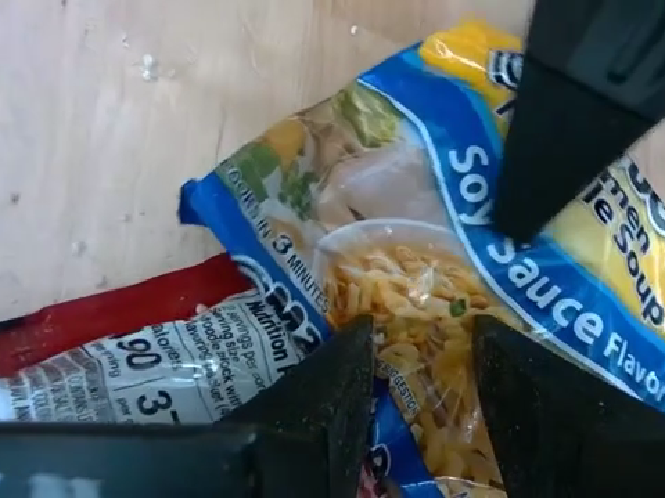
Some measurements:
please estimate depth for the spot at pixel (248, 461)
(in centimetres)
3.6 centimeters
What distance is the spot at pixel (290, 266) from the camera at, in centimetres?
10.7 centimeters
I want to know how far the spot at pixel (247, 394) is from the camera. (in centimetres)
9.9 centimeters
